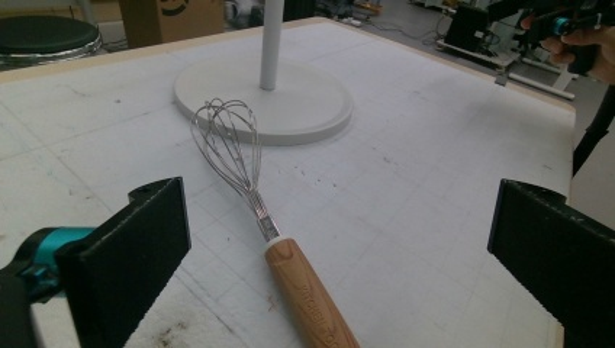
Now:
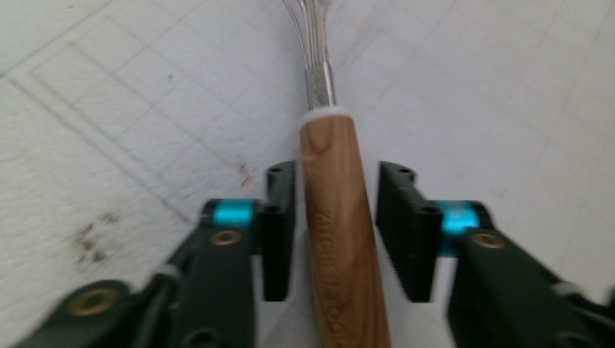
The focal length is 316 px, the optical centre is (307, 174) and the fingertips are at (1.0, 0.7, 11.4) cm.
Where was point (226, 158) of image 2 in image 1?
[260, 292]
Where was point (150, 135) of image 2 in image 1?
[212, 273]
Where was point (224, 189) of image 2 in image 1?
[257, 312]
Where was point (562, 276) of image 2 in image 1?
out of view
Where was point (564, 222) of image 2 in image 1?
out of view
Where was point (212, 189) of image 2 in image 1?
[249, 311]
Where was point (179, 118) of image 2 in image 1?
[232, 263]
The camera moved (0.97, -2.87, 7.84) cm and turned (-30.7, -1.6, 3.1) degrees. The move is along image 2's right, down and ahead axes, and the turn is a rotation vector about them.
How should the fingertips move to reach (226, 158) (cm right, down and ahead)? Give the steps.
In image 1: (260, 292)
Lens distortion: small
Without the rotation = (260, 292) rotated by (30.7, 1.6, -3.1) degrees = (273, 119)
Parallax in x = 273 - 226 = 47 px
Pixels from centre = 273 - 307 = -34 px
Depth = (focal length × move right - pixels from centre × move ahead) / parallax = (316 × 0.97 - (-34) × 7.84) / 47 = (306.52 - (-266.56)) / 47 = 573.08 / 47 = 12.2 cm
Right of the camera = (x - centre x) × depth / focal length = (226 - 307) × 12.2 / 316 = -3.1 cm
Down from the camera = (y - centre y) × depth / focal length = (158 - 174) × 12.2 / 316 = -0.6 cm
Offset = (right, down, depth) - fingertips = (-3.1, -0.6, 12.2) - (1.0, 0.7, 11.4) = (-4.1, -1.3, 0.8) cm
If I closed now, would that point be between the fingertips? maybe
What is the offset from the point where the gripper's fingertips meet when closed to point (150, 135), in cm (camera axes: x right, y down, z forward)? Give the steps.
In image 1: (212, 273)
Lens distortion: small
Without the rotation = (212, 273) rotated by (30.7, 1.6, -3.1) degrees = (225, 104)
Parallax in x = 225 - 150 = 75 px
Pixels from centre = 225 - 307 = -82 px
Depth = (focal length × move right - pixels from centre × move ahead) / parallax = (316 × 0.97 - (-82) × 7.84) / 75 = (306.52 - (-642.88)) / 75 = 949.4 / 75 = 12.7 cm
Right of the camera = (x - centre x) × depth / focal length = (150 - 307) × 12.7 / 316 = -6.3 cm
Down from the camera = (y - centre y) × depth / focal length = (135 - 174) × 12.7 / 316 = -1.6 cm
Offset = (right, down, depth) - fingertips = (-6.3, -1.6, 12.7) - (1.0, 0.7, 11.4) = (-7.3, -2.3, 1.3) cm
If I closed now, would that point be between the fingertips? no
